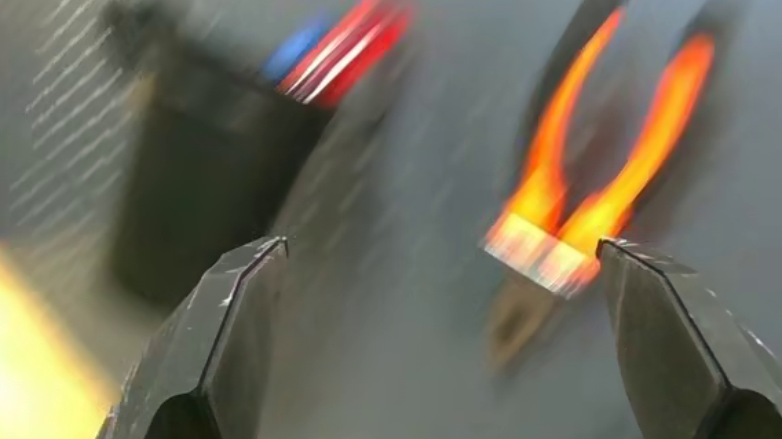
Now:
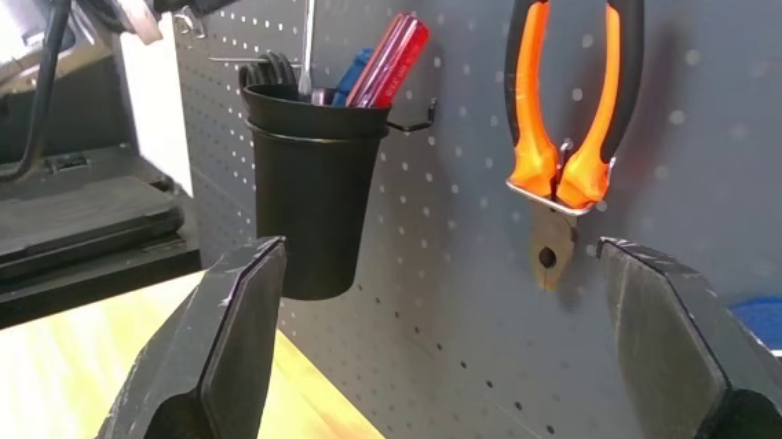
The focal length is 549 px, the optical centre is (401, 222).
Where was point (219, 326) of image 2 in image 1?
on the gripper
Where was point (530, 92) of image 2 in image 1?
[562, 126]
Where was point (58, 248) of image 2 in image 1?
out of view
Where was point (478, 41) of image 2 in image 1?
[467, 54]
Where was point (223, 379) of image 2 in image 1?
on the gripper
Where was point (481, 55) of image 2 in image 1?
[466, 71]
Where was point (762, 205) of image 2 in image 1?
[780, 310]
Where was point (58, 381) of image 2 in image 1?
out of view
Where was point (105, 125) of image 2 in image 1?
out of view
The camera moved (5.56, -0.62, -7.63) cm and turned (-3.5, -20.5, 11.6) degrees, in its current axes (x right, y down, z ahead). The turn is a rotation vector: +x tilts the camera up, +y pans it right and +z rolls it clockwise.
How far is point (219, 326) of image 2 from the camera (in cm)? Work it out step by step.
Same point in image 1: it moves with the camera, so can't triangulate
Estimated depth ≈ 8.8 cm
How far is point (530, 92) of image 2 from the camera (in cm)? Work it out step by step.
Same point in image 1: (562, 126)
Lens distortion: small
With the camera's turn undone = (562, 126) rotated by (3.5, 20.5, -11.6) degrees = (782, 9)
Shift in x = 782 - 530 = 252 px
Pixels from centre = 782 - 401 = 381 px
Depth = (focal length × move right - pixels from centre × move ahead) / shift = (549 × 5.56 - 381 × (-7.63)) / 252 = (3052.44 - (-2907.03)) / 252 = 5959.47 / 252 = 23.6 cm
